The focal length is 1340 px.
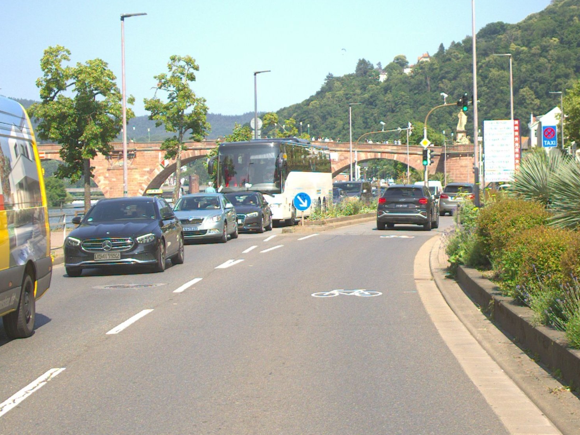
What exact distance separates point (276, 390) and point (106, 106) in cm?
3737

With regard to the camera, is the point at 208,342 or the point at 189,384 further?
the point at 208,342

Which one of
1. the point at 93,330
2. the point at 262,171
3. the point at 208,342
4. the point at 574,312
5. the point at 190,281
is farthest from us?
the point at 262,171

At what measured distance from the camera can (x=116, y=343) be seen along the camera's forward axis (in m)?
13.8

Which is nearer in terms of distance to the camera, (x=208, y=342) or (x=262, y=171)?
(x=208, y=342)

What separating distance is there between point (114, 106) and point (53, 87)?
2.47 meters

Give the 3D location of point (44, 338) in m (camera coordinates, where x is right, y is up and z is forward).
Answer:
(-2.63, -1.29, 14.47)

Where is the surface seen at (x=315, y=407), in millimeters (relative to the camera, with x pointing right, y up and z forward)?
(181, -1322, 9414)

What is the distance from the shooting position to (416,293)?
1897 cm

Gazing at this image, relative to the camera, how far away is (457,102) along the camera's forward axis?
2742 inches

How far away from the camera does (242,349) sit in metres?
12.9

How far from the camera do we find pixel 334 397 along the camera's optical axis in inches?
385

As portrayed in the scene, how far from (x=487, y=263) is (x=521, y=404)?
10.4 m

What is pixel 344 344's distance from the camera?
13095mm

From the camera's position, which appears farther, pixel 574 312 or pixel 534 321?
pixel 534 321

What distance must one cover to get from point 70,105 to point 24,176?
108ft

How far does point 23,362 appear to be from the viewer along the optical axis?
12.4m

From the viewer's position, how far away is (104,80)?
4571cm

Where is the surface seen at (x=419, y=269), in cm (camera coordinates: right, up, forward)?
(239, -94, 2469)

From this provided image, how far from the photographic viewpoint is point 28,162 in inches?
569

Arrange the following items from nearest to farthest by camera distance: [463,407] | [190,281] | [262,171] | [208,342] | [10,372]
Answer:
[463,407], [10,372], [208,342], [190,281], [262,171]

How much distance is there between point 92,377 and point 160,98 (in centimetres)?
4813

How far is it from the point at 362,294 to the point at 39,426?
1065 centimetres
